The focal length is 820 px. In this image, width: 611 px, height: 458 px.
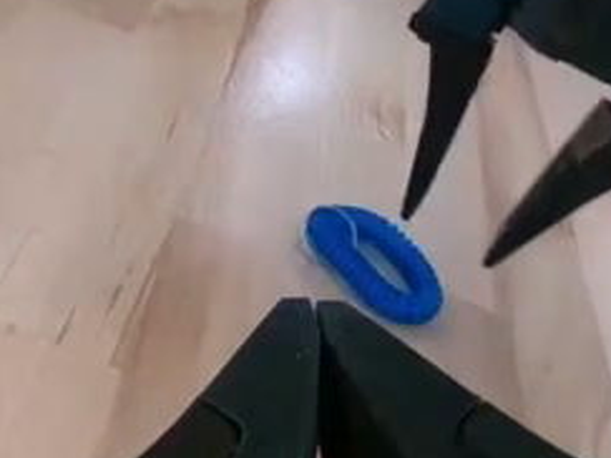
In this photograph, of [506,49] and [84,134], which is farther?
[506,49]

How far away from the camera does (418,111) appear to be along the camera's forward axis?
1.404 feet

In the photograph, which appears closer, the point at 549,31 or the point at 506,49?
the point at 549,31

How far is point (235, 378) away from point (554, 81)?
0.503 metres

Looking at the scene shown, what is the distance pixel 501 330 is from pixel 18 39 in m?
0.225

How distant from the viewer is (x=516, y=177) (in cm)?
42.3

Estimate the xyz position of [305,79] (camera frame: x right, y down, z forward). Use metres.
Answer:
(-0.001, -0.074, 0.400)

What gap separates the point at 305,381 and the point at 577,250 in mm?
341

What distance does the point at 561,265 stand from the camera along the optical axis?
38.1cm

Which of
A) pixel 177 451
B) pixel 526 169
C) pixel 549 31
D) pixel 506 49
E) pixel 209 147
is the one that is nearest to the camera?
pixel 177 451

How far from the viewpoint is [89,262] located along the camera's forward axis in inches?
10.03

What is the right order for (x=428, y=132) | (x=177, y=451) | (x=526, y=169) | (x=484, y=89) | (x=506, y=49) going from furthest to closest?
(x=506, y=49), (x=484, y=89), (x=526, y=169), (x=428, y=132), (x=177, y=451)

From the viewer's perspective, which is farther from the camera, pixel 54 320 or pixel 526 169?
pixel 526 169

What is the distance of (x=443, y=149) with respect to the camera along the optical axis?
0.297 meters

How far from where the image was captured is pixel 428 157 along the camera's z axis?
299 millimetres

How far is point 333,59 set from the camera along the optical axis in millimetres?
428

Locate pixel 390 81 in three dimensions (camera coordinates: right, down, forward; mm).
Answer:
(45, -79, 437)

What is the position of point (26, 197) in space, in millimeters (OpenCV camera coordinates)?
(-93, -10, 263)

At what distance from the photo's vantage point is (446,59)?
10.77 inches

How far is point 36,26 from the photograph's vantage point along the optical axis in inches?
13.12

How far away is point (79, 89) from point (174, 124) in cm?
4.0

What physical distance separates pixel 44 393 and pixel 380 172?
198mm

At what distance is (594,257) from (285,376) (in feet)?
1.132
